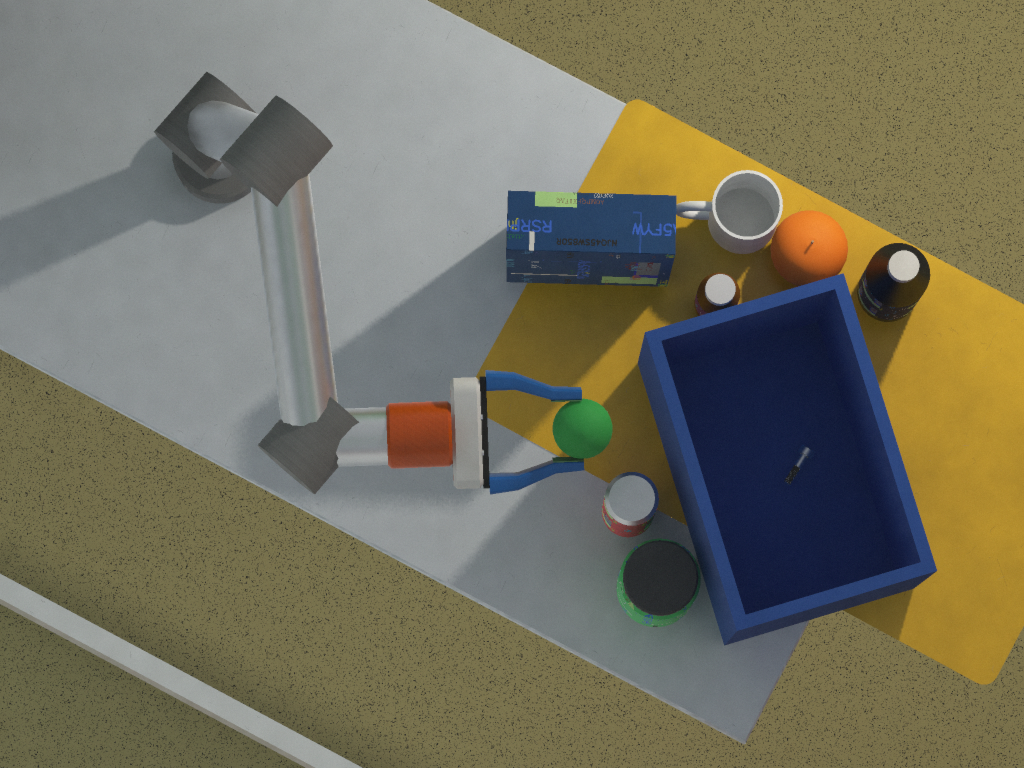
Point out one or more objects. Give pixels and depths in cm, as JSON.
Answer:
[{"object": "mug", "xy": [739, 211], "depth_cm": 396.4}, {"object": "can", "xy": [630, 504], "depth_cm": 379.5}]

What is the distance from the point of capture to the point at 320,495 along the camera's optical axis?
393.1 cm

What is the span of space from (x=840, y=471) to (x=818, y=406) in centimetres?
7.0

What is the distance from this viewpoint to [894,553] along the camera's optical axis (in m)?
3.884

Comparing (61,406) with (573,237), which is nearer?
(573,237)

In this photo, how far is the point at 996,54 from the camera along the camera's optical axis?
4900mm

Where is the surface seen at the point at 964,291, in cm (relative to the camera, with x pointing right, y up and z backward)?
(46.1, 9.4, -395.8)

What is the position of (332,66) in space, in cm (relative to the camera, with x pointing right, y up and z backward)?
(-18.4, 32.6, -398.9)

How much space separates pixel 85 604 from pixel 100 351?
91.9 centimetres

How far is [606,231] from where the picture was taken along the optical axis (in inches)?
148.11

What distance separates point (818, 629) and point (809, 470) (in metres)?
0.904

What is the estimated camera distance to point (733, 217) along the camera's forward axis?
3964mm

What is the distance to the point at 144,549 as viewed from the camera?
481.8cm

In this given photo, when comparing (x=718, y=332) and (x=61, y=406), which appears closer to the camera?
(x=718, y=332)

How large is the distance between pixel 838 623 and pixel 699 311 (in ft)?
3.216

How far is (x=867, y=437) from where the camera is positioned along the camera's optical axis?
12.549ft

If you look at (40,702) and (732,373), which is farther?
(40,702)

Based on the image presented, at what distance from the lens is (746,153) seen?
488.3cm
